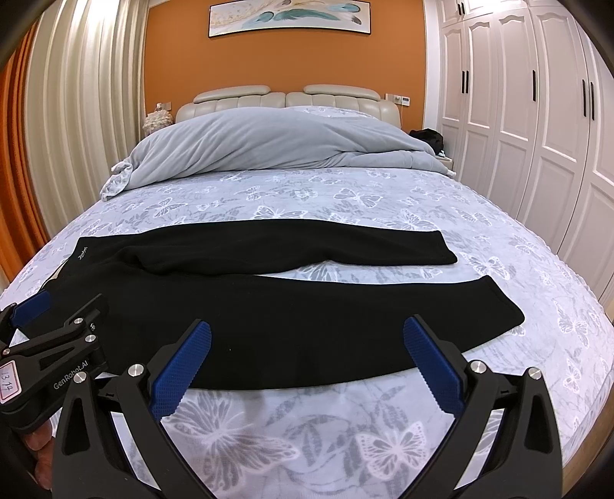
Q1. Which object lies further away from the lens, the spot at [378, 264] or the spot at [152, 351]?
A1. The spot at [378, 264]

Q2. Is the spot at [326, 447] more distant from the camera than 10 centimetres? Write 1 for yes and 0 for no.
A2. 1

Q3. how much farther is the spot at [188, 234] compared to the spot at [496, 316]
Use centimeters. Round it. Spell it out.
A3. Seventeen centimetres

